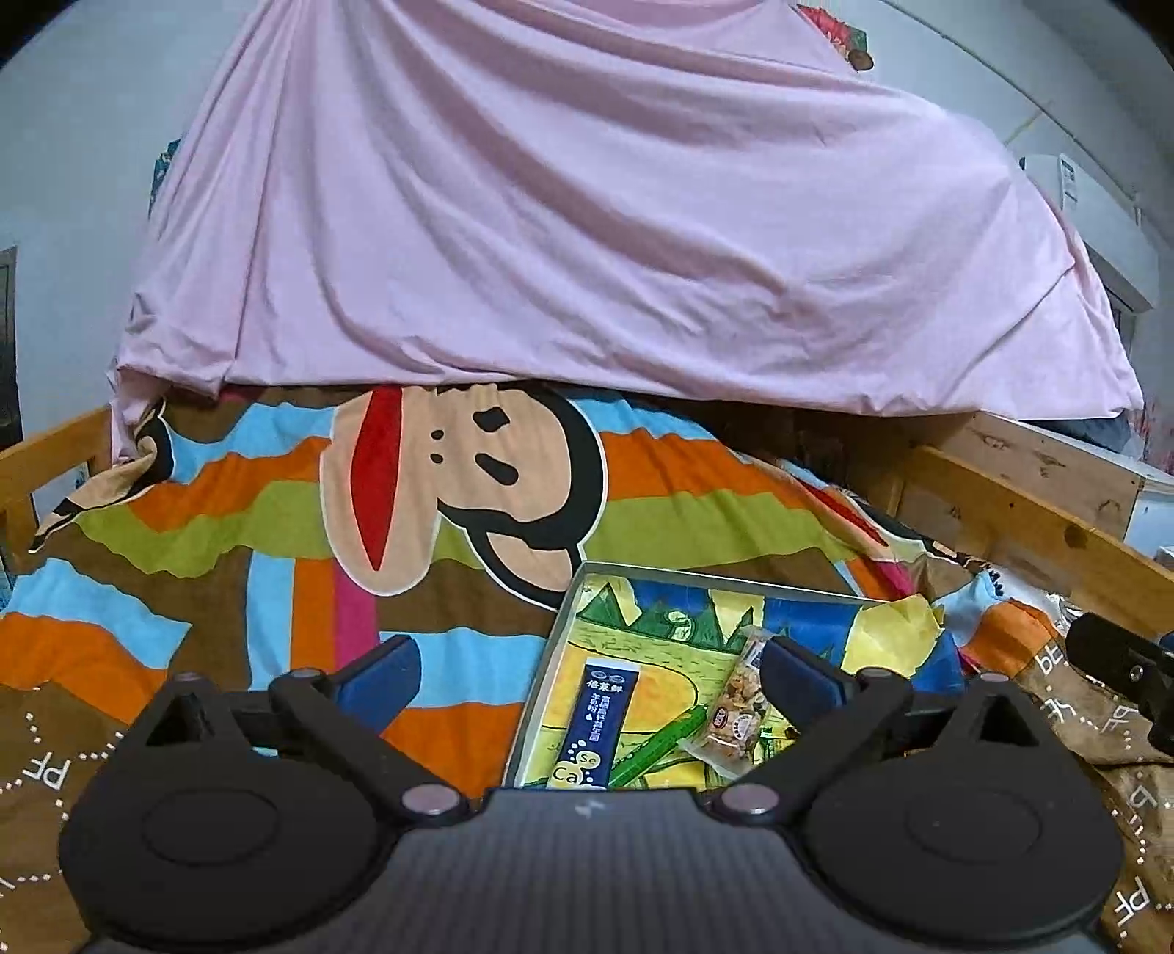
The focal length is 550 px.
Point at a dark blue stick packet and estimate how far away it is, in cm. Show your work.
Pixel: (596, 723)
Edge pixels: (570, 718), (619, 732)
Apparent size = √((619 - 570)² + (732 - 718)²) = 51 px
True size ≈ 3.7 cm
Distance = focal length · true size / apparent size = 550 · 3.7 / 51 = 39.9 cm
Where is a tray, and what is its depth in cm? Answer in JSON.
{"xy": [547, 661], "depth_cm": 41.8}
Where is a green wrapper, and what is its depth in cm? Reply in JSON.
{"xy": [657, 742], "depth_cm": 36.7}
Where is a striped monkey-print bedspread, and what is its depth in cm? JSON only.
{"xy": [243, 529], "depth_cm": 41.7}
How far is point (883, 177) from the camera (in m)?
0.532
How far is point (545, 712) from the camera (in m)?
0.402
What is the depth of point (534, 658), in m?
0.426
